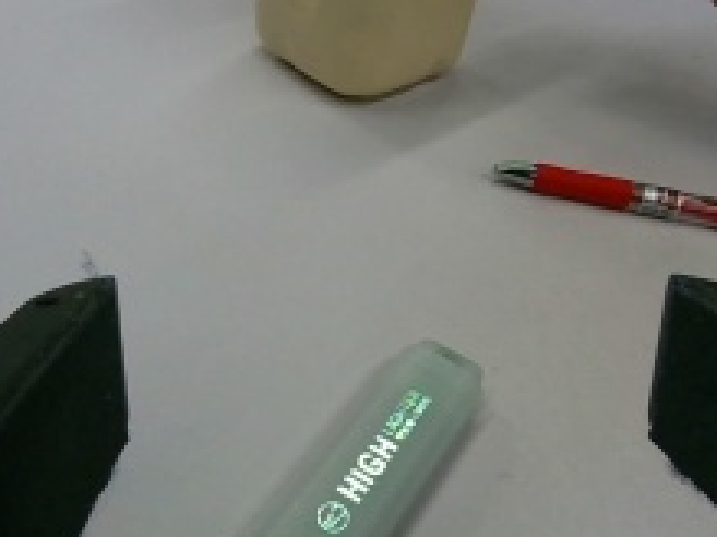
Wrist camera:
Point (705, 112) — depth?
374mm
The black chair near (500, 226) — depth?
Not visible
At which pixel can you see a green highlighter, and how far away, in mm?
(361, 505), 169mm
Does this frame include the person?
No
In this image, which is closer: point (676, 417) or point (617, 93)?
Point (676, 417)
